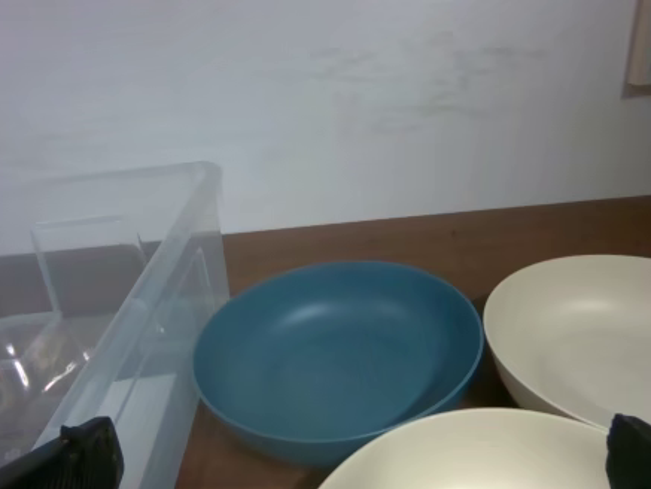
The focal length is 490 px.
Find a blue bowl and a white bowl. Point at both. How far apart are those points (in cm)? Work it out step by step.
Blue bowl: at (338, 351), depth ≈ 39.3 cm
White bowl: at (633, 336), depth ≈ 37.8 cm
Gap in the image plane ≈ 23.3 cm
Depth gap = 39.3 − 37.8 = 1.5 cm
Straight-line distance = √(gap in the image plane² + depth gap²) = √(23.3² + 1.5²) = 23.3 cm
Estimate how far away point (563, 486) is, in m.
0.251
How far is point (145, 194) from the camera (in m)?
0.430
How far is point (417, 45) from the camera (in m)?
0.526
